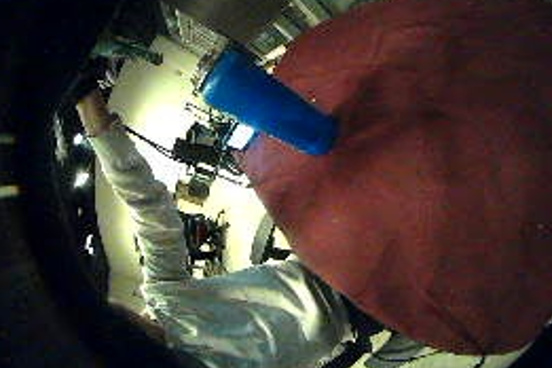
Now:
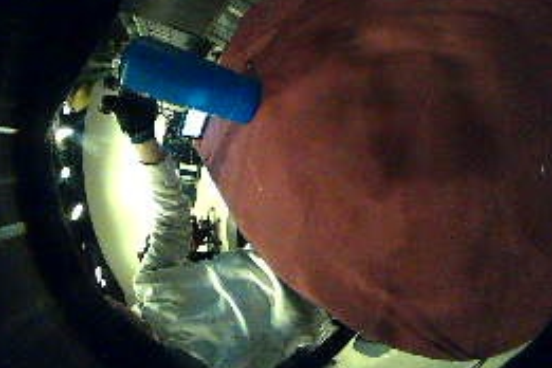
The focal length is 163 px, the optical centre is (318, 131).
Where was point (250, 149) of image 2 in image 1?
[328, 185]
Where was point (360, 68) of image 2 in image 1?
[442, 153]
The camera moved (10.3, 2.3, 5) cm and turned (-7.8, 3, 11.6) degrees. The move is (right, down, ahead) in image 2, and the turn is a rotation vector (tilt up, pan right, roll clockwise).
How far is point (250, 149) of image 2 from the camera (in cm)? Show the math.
In image 1: (328, 185)
Lens distortion: small
Without the rotation = (328, 185) rotated by (7.8, -3, -11.6) degrees = (327, 159)
Shift in x = 327 - 250 = 77 px
Pixels from centre = 327 - 318 = 9 px
Depth = (focal length * move right - pixels from centre * move ahead) / shift = (163 * 10.3 - 9 * 5) / 77 = (1678.9 - 45) / 77 = 1633.9 / 77 = 21.2 cm
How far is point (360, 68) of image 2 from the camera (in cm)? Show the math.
In image 1: (442, 153)
Lens distortion: too large to triangulate
Estimated depth ≈ 11.9 cm
